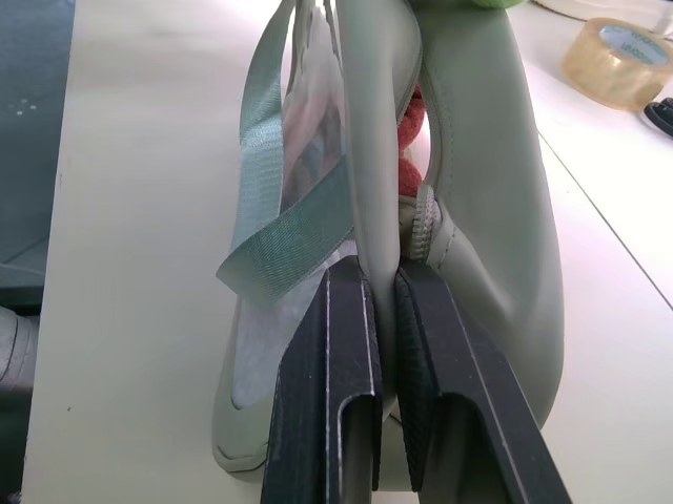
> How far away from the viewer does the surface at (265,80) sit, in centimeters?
around 21.0cm
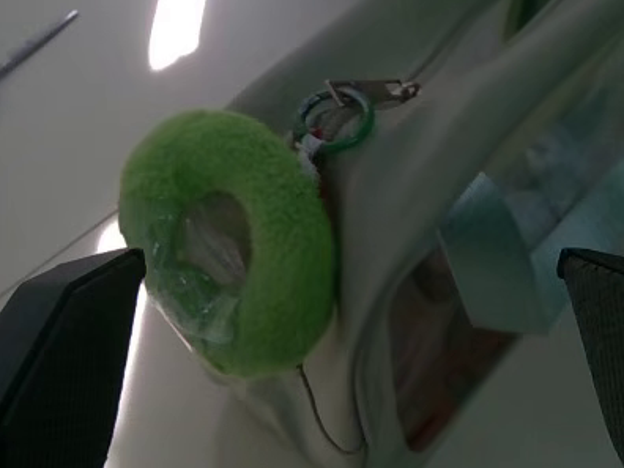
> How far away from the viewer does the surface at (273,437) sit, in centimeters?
around 26.5cm
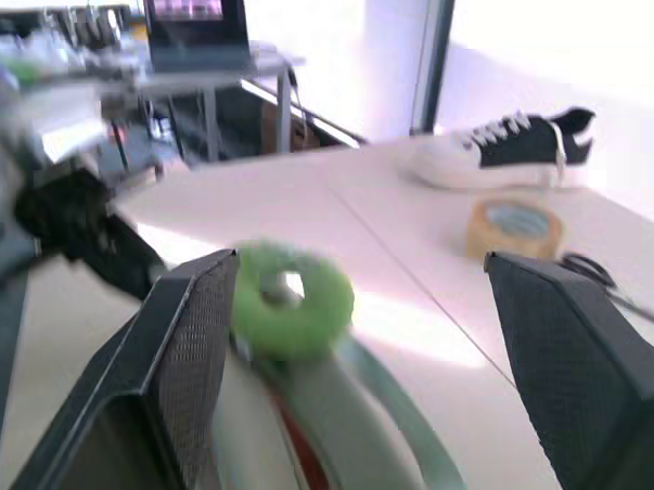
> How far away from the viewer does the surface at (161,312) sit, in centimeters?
around 6.8cm
